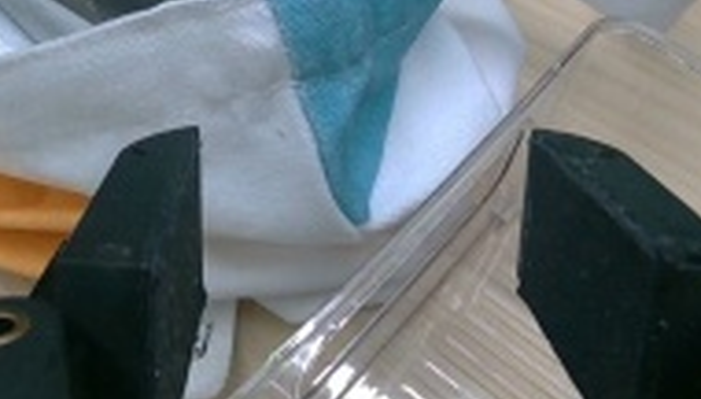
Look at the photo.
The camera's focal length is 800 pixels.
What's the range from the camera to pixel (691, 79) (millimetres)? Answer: About 317 millimetres.
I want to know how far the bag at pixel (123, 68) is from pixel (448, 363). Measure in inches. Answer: About 4.8 inches.
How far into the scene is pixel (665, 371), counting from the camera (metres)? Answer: About 0.076 metres.
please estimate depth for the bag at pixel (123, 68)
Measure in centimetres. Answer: About 15.8 centimetres.
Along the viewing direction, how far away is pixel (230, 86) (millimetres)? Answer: About 160 millimetres.
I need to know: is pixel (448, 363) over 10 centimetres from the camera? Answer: Yes.
